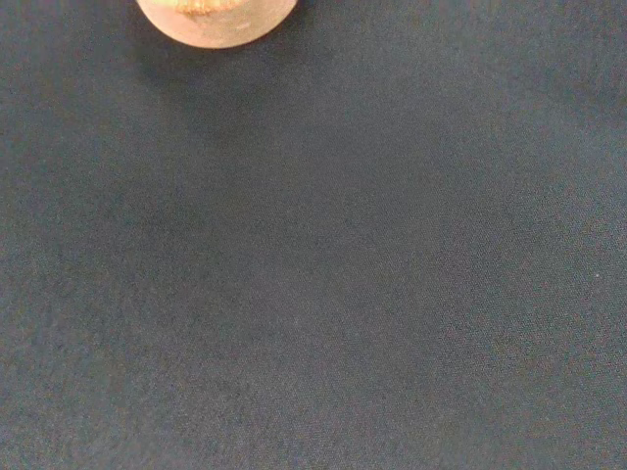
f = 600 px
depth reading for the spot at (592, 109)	25 centimeters
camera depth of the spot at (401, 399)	23 centimeters
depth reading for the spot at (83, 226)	25 centimeters
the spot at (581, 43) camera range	25 centimeters
